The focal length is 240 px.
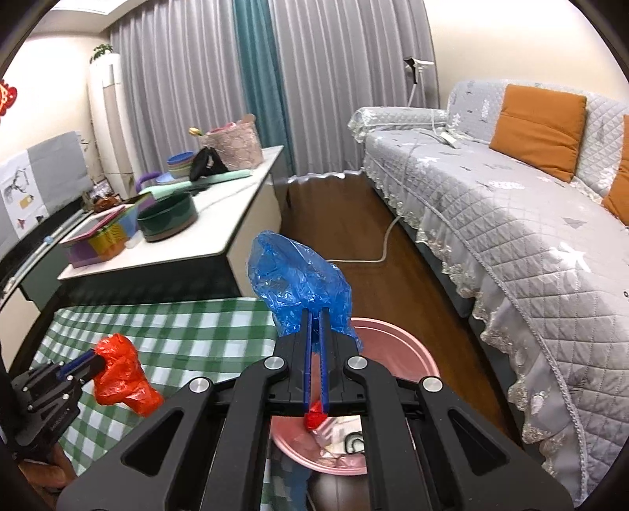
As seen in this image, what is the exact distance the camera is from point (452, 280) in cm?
58.1

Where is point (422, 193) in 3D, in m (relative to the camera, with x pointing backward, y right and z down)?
(-0.728, 0.361, -0.213)

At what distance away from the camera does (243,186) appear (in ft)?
2.128

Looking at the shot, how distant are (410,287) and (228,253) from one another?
64.6 cm

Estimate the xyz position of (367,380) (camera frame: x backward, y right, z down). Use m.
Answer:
(-0.069, 0.017, 0.039)

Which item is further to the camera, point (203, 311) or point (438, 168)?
point (438, 168)

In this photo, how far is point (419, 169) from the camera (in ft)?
2.365

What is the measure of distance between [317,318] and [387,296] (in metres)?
0.720

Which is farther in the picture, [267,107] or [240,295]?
[267,107]

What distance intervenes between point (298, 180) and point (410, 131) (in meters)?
1.081

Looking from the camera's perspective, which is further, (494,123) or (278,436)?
(494,123)

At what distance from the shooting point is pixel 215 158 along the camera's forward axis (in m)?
0.695

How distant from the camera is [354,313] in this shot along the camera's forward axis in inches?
29.36

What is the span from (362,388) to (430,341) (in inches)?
25.75

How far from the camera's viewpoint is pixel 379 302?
77.0 cm

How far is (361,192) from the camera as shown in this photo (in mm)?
1636

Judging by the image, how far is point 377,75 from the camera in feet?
5.251
